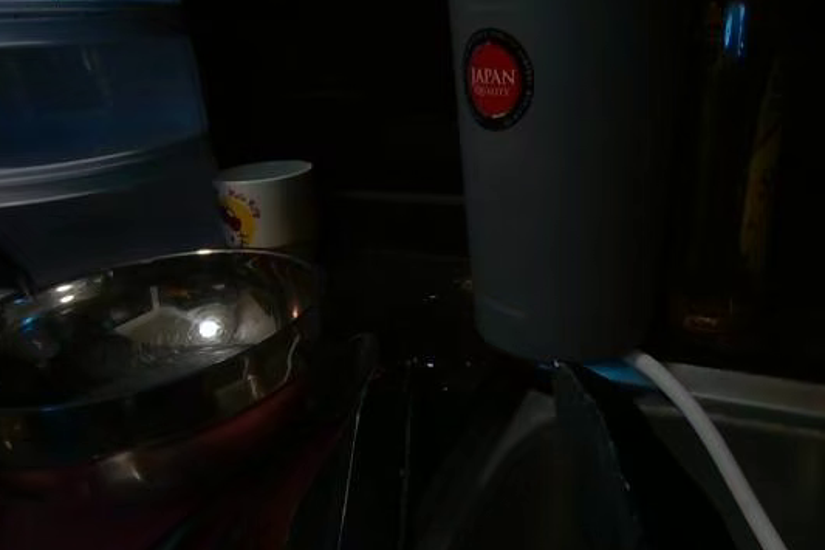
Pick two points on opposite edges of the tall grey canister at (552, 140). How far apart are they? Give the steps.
Physical size ≈ 10.8 cm
Opposite edges: (462, 140), (670, 140)
Size in the image = 670 − 462 = 208 px
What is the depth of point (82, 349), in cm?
30.3
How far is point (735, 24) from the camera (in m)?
0.314
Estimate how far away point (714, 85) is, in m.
0.323
